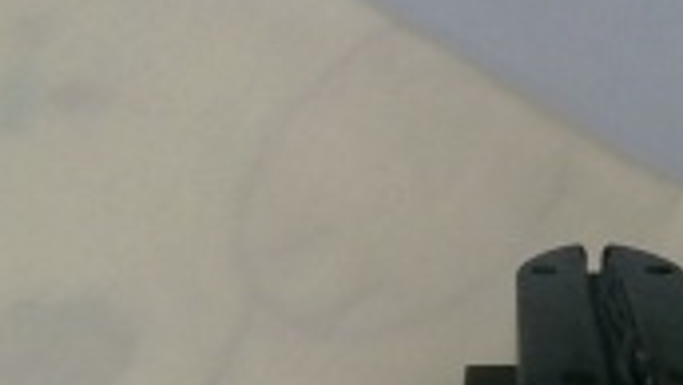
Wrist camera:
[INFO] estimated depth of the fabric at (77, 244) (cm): 16.1
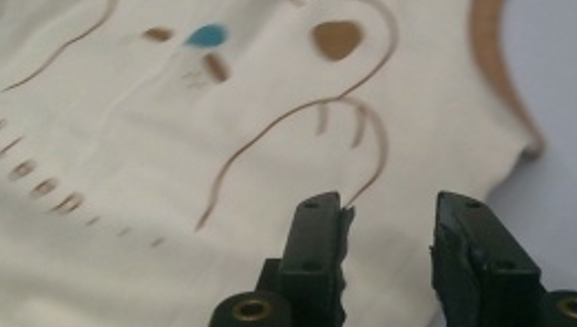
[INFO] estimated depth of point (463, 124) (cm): 16.3
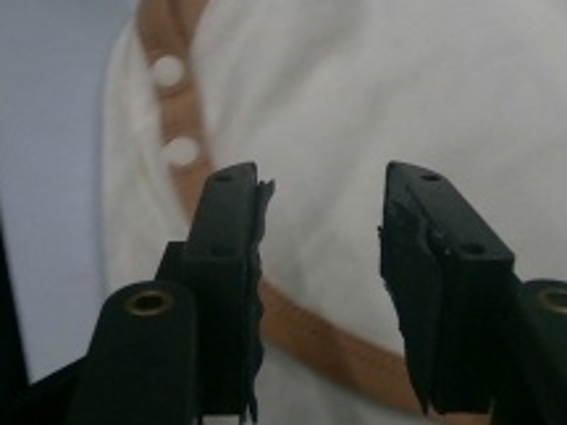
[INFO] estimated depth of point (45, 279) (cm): 15.2
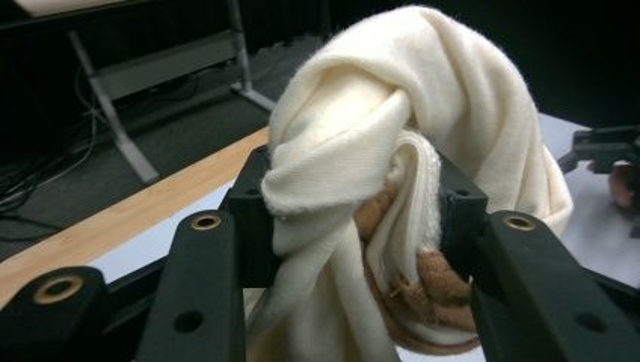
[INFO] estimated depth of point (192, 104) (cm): 199.5
